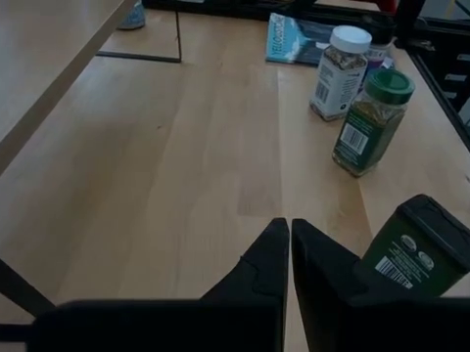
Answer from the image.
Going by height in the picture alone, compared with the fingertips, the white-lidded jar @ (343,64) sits higher.
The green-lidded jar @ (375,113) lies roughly 22.5cm from the fingertips.
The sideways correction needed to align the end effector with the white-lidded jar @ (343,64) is 8.2cm to the right.
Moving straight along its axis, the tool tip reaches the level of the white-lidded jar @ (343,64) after 28.8cm.
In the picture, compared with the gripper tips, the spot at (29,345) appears lower.
